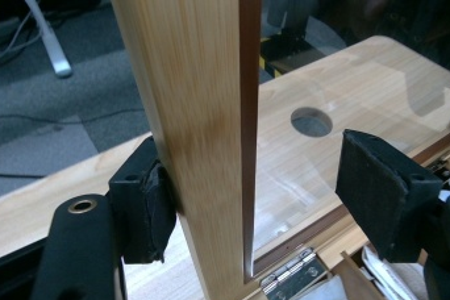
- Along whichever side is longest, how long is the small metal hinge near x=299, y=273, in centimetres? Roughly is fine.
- 4 cm
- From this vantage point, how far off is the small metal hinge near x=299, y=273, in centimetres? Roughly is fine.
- 16 cm
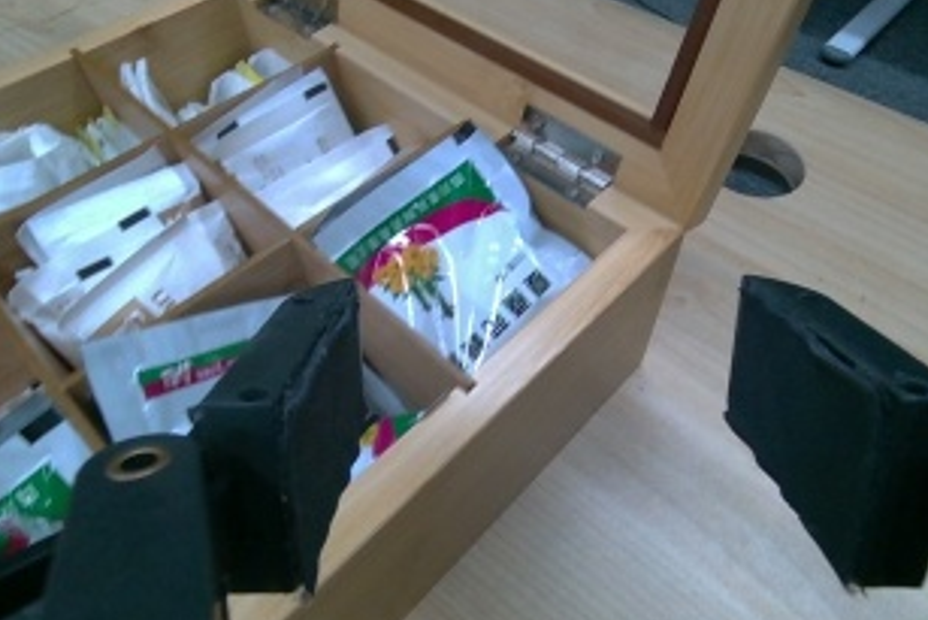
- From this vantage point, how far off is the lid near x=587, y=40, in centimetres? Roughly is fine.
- 38 cm
